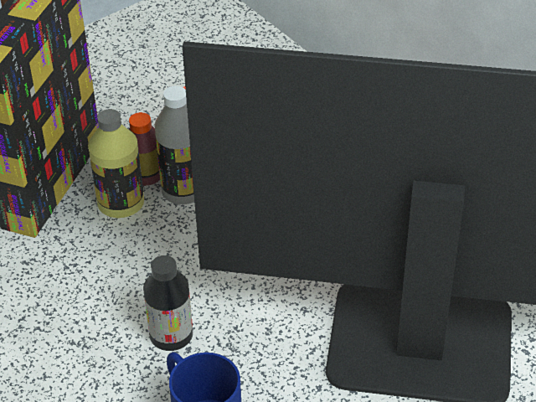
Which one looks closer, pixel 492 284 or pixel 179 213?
pixel 492 284

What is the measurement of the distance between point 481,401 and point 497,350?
0.080 metres

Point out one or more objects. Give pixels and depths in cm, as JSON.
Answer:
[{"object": "bottle", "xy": [174, 147], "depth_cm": 160.1}]

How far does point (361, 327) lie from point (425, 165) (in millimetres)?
298

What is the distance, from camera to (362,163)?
4.247 ft

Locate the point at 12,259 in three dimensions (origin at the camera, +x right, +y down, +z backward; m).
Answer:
(-0.338, 0.077, -1.606)

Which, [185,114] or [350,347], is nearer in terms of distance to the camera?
[350,347]

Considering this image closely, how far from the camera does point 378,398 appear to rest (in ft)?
4.716

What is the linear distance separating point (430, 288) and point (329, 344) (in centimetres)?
17.3

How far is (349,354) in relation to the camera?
57.95 inches

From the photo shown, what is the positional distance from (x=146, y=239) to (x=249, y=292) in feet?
0.558

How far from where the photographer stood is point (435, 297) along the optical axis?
1.386 meters

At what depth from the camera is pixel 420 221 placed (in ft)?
4.279

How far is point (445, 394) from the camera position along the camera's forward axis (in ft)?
4.686

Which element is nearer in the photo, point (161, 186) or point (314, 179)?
point (314, 179)

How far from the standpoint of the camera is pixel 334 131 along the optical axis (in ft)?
4.161

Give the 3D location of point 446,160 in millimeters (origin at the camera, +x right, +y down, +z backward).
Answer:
(188, -43, -1272)

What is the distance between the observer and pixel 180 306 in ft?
4.736
